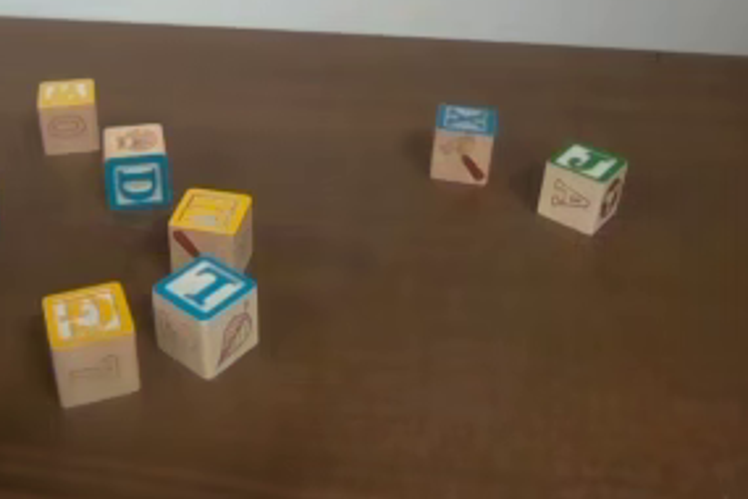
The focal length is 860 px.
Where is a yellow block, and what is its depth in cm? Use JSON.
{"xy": [85, 316], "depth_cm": 31.7}
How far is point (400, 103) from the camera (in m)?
0.538
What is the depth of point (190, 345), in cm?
33.0
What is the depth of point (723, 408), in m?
0.324
